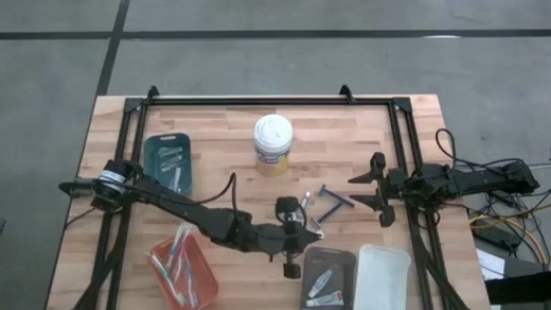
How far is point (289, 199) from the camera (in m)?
0.782
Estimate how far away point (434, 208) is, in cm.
91.1
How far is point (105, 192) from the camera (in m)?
0.682
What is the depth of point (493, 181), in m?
0.857
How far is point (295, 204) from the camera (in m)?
0.782
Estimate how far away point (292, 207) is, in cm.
77.8
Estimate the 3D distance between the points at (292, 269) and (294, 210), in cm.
12.7
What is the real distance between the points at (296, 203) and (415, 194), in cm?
31.8
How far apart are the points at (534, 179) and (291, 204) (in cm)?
68.0
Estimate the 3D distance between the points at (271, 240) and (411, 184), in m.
0.415
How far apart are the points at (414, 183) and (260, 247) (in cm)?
45.2
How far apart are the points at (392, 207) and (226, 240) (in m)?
0.414
